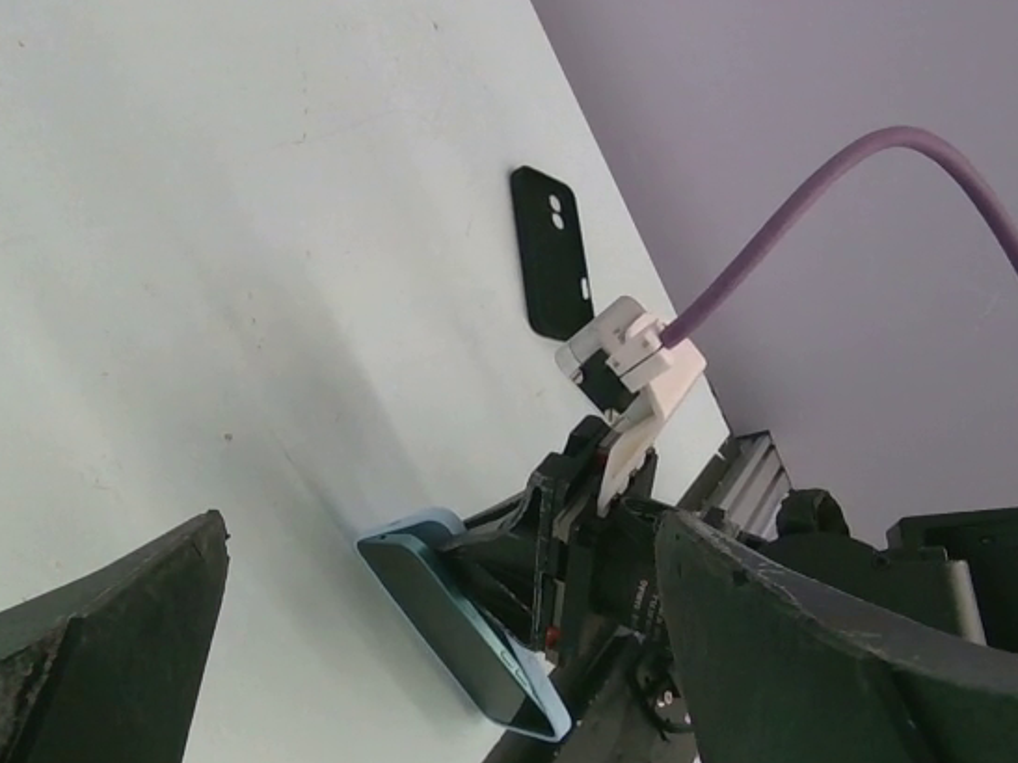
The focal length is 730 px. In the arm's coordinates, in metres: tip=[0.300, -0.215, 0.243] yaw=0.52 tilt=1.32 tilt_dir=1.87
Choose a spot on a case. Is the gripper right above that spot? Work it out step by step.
Case: pixel (536, 708)
Spot straight below the gripper: (95, 622)
Error right in the image ≈ 0.221 m
Error up in the image ≈ -0.036 m
Image right, in the arm's axes = (cos(yaw), sin(yaw)) = (cos(0.52), sin(0.52)) = (0.868, 0.497)
Image up, in the arm's axes = (-sin(yaw), cos(yaw)) = (-0.497, 0.868)
Move = error right × image right + error up × image up = 0.221 × (0.868, 0.497) + (-0.036) × (-0.497, 0.868) = (0.210, 0.079) m
Target = tip + move = (0.300, -0.215) + (0.210, 0.079) = (0.510, -0.136) m
Length of the move = √(0.210² + 0.079²) = 0.224 m
Lined up (within 0.02 m)? 0.224 ≥ 0.02, so no
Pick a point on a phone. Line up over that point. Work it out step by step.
Phone: pixel (449, 622)
Spot straight below the gripper: (95, 622)
Error right in the image ≈ 0.175 m
Error up in the image ≈ 0.010 m
Image right, in the arm's axes = (cos(yaw), sin(yaw)) = (cos(0.52), sin(0.52)) = (0.868, 0.497)
Image up, in the arm's axes = (-sin(yaw), cos(yaw)) = (-0.497, 0.868)
Move = error right × image right + error up × image up = 0.175 × (0.868, 0.497) + 0.010 × (-0.497, 0.868) = (0.147, 0.096) m
Target = tip + move = (0.300, -0.215) + (0.147, 0.096) = (0.447, -0.119) m
Length of the move = √(0.147² + 0.096²) = 0.176 m
Lined up before the move (within 0.02 m)? 0.176 ≥ 0.02, so no
